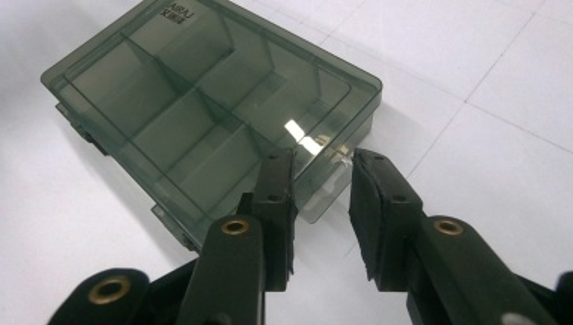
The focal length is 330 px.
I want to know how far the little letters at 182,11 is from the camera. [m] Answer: Maybe 0.251 m.
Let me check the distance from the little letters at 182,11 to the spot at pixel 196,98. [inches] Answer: It comes to 3.2 in.
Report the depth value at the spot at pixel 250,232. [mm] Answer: 70 mm, roughly.
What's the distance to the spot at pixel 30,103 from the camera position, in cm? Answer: Roughly 29.4 cm.
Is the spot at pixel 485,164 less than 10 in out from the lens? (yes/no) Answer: Yes
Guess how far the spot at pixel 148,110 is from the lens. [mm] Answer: 253 mm or so.
